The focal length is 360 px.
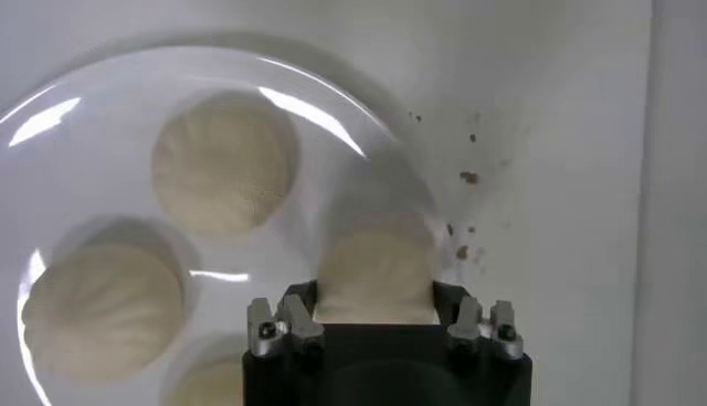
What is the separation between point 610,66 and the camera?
1.004 ft

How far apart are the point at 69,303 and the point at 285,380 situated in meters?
0.203

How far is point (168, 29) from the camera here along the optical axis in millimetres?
249

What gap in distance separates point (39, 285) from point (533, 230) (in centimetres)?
36.7

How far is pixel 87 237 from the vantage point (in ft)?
0.799

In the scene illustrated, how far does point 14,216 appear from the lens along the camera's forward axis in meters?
0.227

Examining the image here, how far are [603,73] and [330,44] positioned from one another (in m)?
0.233

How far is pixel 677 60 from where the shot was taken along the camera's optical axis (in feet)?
0.921

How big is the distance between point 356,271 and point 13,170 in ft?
0.733

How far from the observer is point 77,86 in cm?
22.3

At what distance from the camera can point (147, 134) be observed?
0.236m

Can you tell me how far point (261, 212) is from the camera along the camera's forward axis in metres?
0.244

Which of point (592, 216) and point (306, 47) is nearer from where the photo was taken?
point (306, 47)

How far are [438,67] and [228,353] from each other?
26.9 centimetres

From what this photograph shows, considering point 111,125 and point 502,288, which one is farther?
point 502,288

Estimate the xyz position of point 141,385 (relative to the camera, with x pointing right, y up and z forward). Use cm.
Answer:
(-15.8, -13.3, 26.2)

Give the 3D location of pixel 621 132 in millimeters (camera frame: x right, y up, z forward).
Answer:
(227, 62, 308)

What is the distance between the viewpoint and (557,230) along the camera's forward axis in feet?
0.985

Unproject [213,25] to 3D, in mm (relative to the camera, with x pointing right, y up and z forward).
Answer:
(-101, 126, 253)

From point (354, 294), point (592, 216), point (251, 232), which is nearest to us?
point (354, 294)

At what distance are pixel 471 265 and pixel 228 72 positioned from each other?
22.6cm

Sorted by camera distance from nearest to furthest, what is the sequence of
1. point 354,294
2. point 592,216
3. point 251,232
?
point 354,294, point 251,232, point 592,216

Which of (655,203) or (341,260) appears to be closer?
(341,260)
